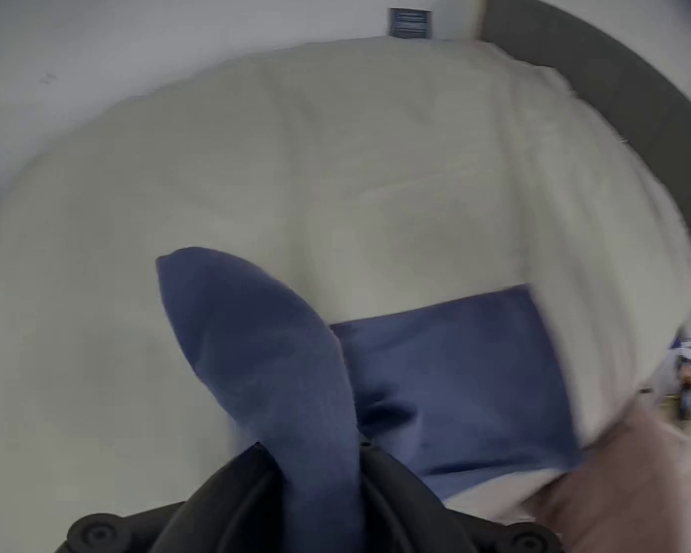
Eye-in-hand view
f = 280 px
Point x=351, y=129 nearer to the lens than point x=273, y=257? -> no
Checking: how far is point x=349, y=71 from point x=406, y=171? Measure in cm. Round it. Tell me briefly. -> 40 centimeters or so.
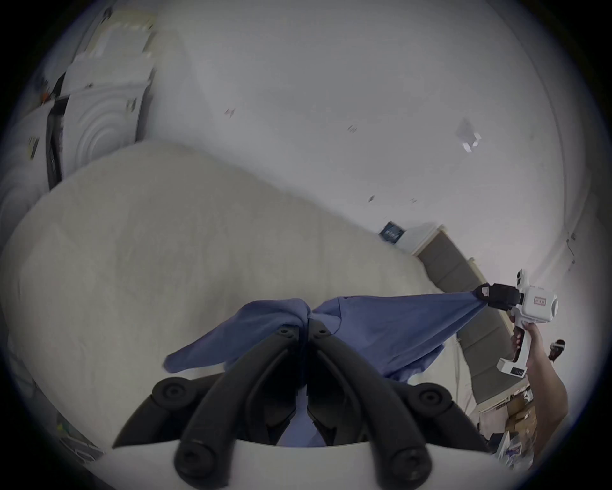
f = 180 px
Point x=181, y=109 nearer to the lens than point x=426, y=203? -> yes
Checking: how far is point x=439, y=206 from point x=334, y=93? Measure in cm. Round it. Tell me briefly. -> 102 centimeters or so.
